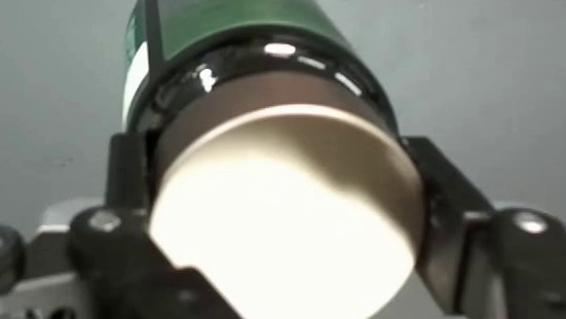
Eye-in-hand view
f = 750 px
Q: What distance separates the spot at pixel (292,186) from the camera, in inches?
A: 5.7 in
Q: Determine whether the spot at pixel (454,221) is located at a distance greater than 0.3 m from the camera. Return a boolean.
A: False
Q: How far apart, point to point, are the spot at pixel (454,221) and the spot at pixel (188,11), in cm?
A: 7.8 cm
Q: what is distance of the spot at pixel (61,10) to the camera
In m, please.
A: 0.377 m
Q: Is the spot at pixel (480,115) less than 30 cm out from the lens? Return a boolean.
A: False
